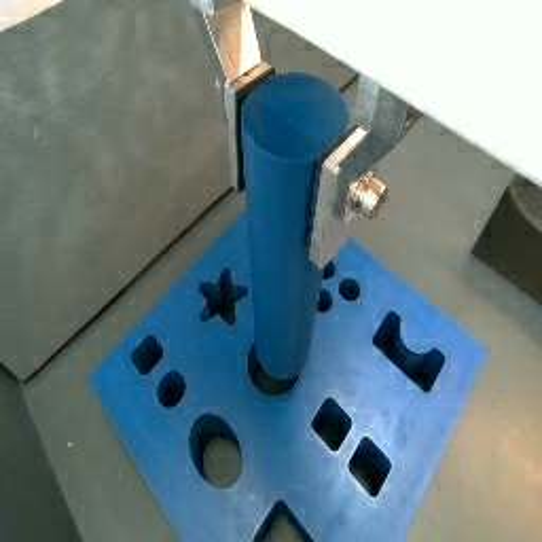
1. Who's closer to the camera, pixel column 174, row 481 or pixel column 49, row 390?
[1] pixel column 49, row 390
[2] pixel column 174, row 481
2
2. Who's closer to the camera, pixel column 259, row 293 or pixel column 100, row 445?
[1] pixel column 100, row 445
[2] pixel column 259, row 293
2
3. Who's closer to the camera, pixel column 193, row 329 or pixel column 308, row 430?
[1] pixel column 308, row 430
[2] pixel column 193, row 329
1
